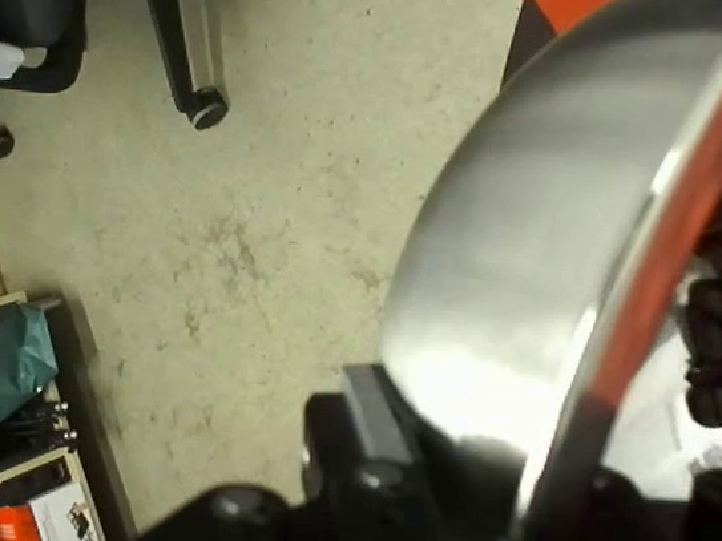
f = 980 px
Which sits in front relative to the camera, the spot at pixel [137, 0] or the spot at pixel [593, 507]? The spot at pixel [593, 507].
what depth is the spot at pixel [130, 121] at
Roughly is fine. 7 feet.
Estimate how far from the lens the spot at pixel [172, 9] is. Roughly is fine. 5 feet.
